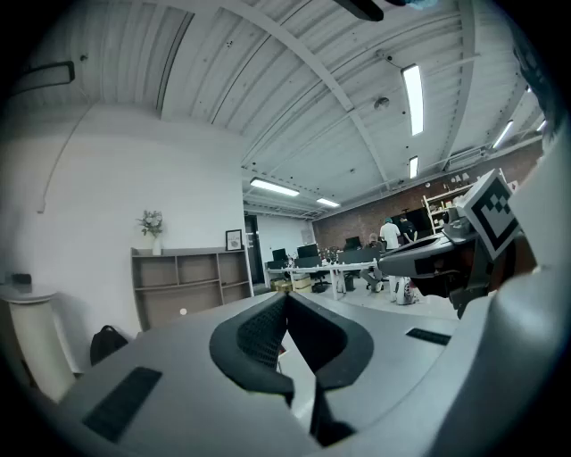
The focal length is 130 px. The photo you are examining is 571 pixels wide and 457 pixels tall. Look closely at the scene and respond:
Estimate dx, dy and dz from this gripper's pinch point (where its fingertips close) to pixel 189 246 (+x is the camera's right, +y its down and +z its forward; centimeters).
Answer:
(-80.4, 11.6, 88.2)

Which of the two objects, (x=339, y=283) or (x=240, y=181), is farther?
(x=339, y=283)

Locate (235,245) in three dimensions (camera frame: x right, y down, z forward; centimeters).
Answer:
(-45.9, 18.0, 120.6)

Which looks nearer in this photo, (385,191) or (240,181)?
(240,181)

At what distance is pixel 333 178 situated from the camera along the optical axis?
354.4 centimetres

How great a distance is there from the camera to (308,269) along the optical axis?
3165 mm

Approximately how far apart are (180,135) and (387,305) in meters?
3.789

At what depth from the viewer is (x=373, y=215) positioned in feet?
14.957

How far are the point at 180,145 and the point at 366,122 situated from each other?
2634 mm

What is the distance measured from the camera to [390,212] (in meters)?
4.157

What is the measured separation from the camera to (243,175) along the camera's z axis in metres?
2.502

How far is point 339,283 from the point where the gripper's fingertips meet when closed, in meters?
3.613

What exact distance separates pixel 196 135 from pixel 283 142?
133.6 cm

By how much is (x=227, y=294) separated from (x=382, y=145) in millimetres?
3662

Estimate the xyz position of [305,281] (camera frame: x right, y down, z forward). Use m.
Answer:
(0.590, 1.540, 3.586)

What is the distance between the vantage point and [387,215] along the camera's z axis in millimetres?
4222

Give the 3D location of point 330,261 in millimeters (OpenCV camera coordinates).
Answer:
(1023, 766, 2856)

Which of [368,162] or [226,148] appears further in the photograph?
[368,162]

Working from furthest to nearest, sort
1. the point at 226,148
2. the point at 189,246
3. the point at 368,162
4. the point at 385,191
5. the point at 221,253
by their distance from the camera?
the point at 385,191
the point at 368,162
the point at 226,148
the point at 221,253
the point at 189,246

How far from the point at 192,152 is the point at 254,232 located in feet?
12.134

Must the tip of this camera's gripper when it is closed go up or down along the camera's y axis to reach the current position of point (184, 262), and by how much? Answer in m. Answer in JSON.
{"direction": "down", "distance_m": 0.242}

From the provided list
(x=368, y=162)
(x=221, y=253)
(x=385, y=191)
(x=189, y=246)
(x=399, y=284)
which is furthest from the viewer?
(x=385, y=191)

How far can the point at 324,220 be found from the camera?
18.877 ft

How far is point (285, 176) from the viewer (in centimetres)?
308.5

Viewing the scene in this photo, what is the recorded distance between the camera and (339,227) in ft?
17.579

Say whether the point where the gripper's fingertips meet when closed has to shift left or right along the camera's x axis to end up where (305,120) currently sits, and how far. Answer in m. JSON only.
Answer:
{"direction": "right", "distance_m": 0.300}

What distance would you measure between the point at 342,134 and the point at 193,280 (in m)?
2.871
